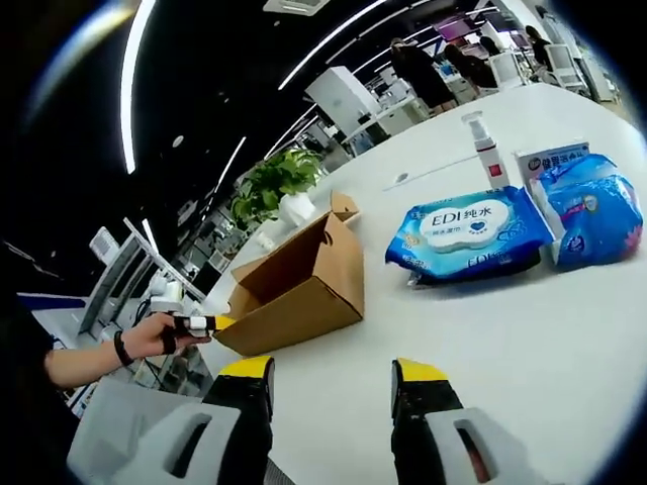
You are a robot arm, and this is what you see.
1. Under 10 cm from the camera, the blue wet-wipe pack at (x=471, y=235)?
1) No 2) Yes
1
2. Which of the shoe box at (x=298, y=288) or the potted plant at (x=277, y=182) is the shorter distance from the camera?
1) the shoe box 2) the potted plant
1
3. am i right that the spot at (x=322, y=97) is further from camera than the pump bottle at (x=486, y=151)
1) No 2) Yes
2
